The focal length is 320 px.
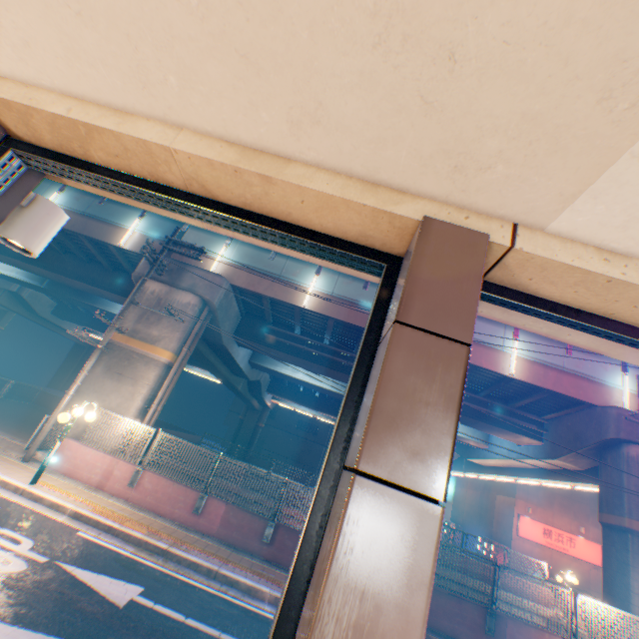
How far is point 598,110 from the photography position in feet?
3.43

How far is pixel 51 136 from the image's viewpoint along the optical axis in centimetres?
189

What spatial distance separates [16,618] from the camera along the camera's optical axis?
14.8 ft

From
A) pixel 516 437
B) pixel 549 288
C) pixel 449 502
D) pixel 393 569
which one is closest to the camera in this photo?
pixel 393 569

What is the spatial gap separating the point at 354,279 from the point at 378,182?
1473cm

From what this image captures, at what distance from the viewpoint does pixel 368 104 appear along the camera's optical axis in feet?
4.17

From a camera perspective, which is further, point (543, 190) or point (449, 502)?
point (449, 502)

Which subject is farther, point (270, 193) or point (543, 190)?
point (270, 193)

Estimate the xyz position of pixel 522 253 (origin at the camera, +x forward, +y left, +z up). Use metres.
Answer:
(1.48, -0.94, 0.31)

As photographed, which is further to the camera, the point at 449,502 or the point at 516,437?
the point at 449,502

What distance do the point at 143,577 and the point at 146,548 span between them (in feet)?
4.72

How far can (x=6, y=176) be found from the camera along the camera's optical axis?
6.55ft

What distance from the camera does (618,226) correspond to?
4.50 feet

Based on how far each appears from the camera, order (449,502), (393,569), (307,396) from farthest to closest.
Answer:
(449,502) > (307,396) > (393,569)

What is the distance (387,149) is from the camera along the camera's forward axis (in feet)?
4.64

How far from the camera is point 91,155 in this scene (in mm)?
1926

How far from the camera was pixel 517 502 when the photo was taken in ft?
89.5

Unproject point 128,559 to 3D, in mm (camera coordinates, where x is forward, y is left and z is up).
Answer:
(7176, 4294, -5393)

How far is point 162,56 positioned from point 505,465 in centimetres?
2643

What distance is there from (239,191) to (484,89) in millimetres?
1214

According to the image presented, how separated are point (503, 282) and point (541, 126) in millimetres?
765

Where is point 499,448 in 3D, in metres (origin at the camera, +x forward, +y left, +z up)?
(20.22, -11.40, -8.18)

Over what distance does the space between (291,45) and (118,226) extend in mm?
19374
